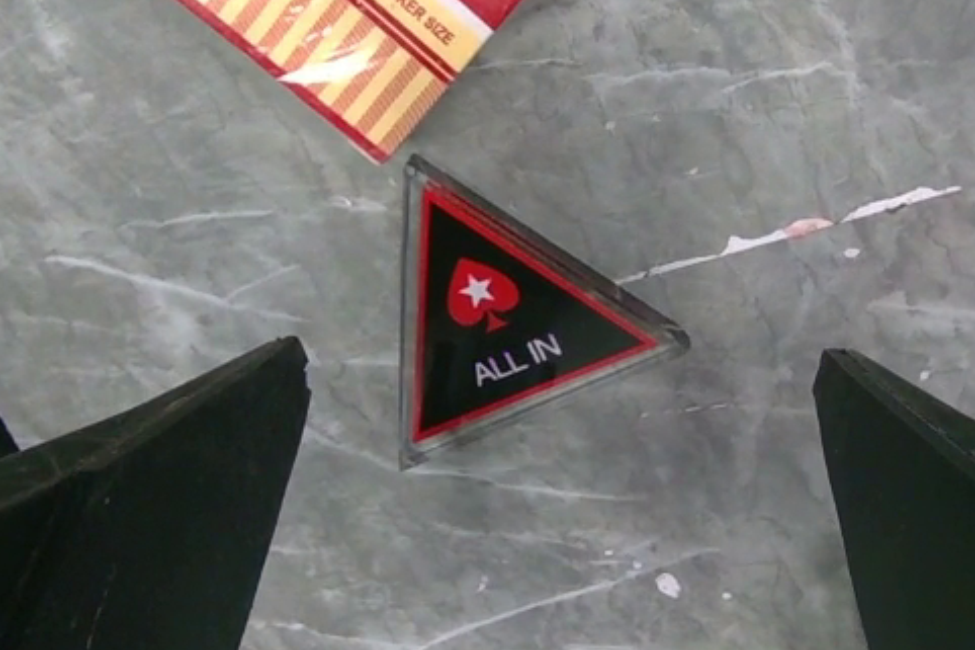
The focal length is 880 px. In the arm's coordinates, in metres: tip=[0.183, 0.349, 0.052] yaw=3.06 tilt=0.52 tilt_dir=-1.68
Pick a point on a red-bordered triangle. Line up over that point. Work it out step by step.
Red-bordered triangle: at (522, 327)
Where the gripper would land: (561, 285)
Error right in the picture ≈ -0.008 m
Error up in the picture ≈ -0.009 m
Picture right, in the arm's axes = (cos(yaw), sin(yaw)) = (cos(3.06), sin(3.06)) = (-0.997, 0.082)
Picture up, in the arm's axes = (-sin(yaw), cos(yaw)) = (-0.082, -0.997)
Move = error right × picture right + error up × picture up = -0.008 × (-0.997, 0.082) + (-0.009) × (-0.082, -0.997) = (0.009, 0.008) m
New position = tip + move = (0.183, 0.349) + (0.009, 0.008) = (0.192, 0.357) m
Length of the move = √(0.009² + 0.008²) = 0.012 m
Lined up before moving (within 0.02 m)? 0.012 < 0.02, so yes
